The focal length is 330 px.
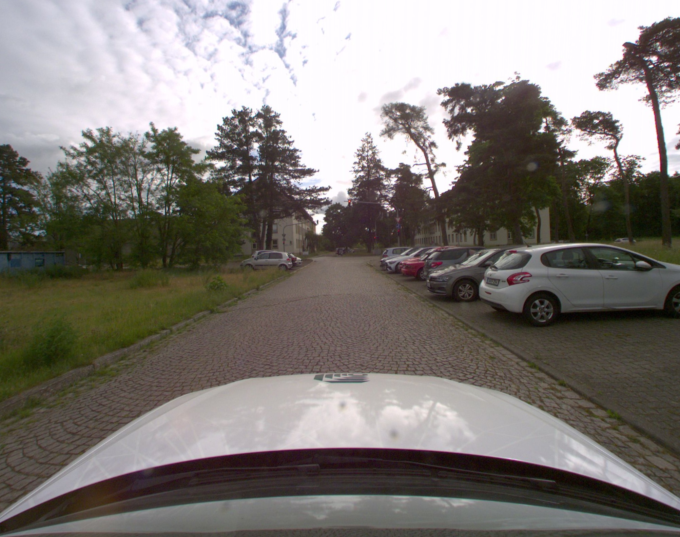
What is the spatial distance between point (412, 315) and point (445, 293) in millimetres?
2345

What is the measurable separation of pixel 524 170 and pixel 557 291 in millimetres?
18864

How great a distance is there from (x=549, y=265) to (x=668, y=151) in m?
28.7

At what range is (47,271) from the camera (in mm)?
18527

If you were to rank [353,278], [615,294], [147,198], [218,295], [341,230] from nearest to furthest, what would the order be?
[615,294] → [218,295] → [353,278] → [147,198] → [341,230]

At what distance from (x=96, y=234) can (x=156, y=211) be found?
4611 mm

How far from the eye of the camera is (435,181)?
4185 cm

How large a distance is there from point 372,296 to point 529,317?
474 cm

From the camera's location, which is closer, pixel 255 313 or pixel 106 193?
pixel 255 313

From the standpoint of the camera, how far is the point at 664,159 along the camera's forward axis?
24.4 m

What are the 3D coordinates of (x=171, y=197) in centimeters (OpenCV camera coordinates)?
(-1069, -445, 2060)

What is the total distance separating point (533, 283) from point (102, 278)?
20327 mm

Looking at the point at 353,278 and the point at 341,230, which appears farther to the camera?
the point at 341,230

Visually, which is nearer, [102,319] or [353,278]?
[102,319]

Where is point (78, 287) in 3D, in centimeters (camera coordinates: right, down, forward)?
(-1265, 87, 1586)

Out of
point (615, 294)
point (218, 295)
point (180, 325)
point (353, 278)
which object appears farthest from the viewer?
point (353, 278)

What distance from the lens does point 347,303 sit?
29.2 ft

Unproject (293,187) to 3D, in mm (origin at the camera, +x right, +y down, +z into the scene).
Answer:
(-5858, -10241, 41468)

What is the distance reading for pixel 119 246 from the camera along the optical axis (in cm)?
2008

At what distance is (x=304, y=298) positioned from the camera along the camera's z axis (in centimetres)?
1047

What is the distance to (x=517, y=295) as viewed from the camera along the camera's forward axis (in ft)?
20.4

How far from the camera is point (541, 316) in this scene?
6407 millimetres

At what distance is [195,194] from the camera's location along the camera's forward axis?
893 inches
